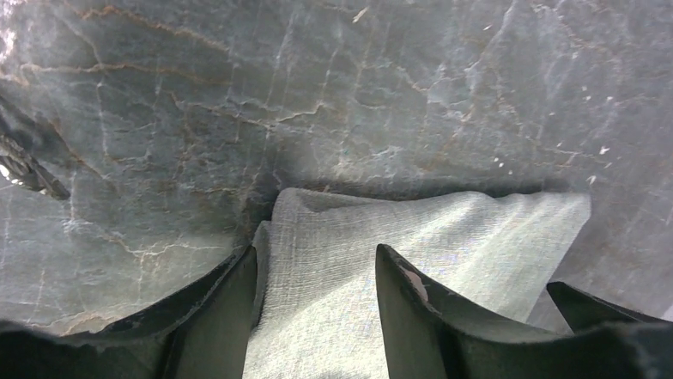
**What's the distance from the claw tips to the cloth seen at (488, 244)? A rough figure will do. Reply in plain English.**
Roughly 0.14 m.

